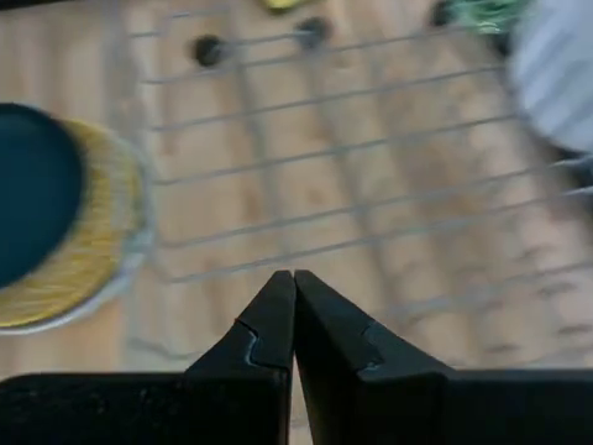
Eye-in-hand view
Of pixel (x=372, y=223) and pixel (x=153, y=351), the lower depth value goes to pixel (x=153, y=351).
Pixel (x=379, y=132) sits 466mm from the camera.
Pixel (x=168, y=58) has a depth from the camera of 496mm.
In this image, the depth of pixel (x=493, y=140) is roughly 468mm.
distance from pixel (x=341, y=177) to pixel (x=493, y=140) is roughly 181mm
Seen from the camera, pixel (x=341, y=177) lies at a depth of 440mm.
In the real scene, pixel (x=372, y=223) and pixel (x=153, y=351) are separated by 245mm, point to point.
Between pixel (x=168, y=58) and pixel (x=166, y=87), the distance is 46mm.
